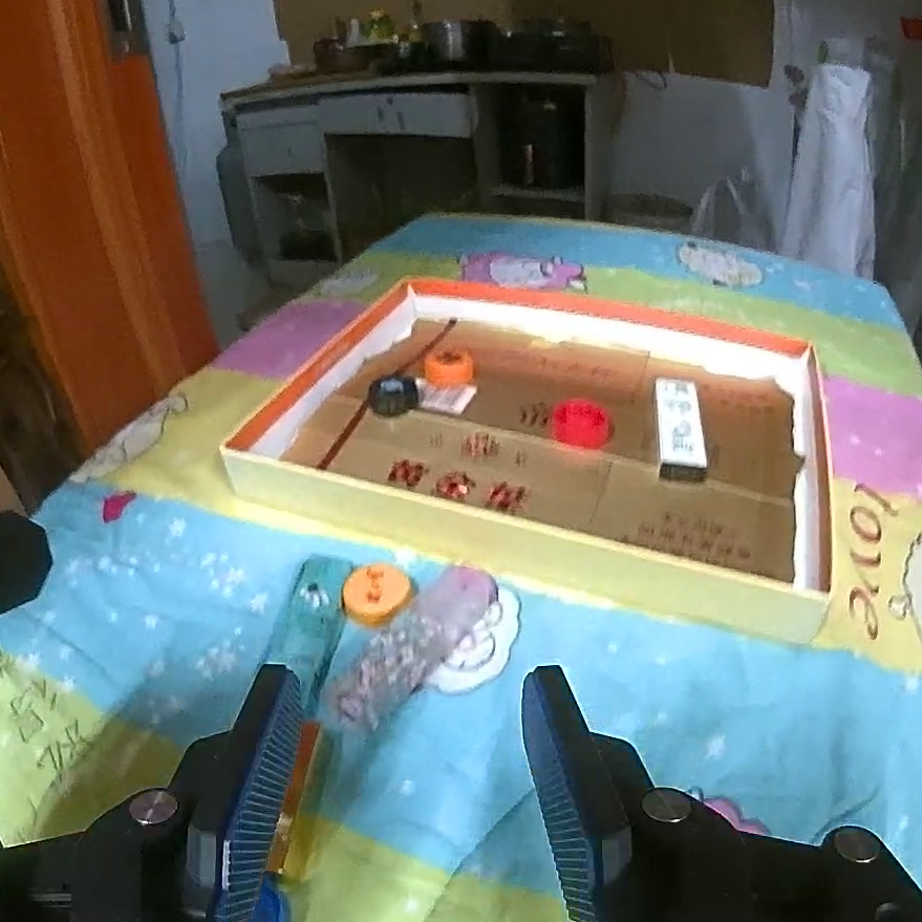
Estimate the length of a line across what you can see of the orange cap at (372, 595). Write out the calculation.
Real size ~ 3.1 cm
Opposite edges: (350, 618), (399, 569)
Apparent size = sqrt((399 - 350)**2 + (618 - 569)**2) = 69 px
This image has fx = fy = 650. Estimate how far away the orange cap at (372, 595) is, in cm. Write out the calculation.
Distance = focal length * real size / apparent size = 650 * 3.1 / 69 = 29.2 cm
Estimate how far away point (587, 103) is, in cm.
143.3
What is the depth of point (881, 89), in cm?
128.8
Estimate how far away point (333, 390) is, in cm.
40.5
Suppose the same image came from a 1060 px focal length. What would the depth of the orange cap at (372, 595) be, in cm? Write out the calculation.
Distance = focal length * real size / apparent size = 1060 * 3.1 / 69 = 47.6 cm
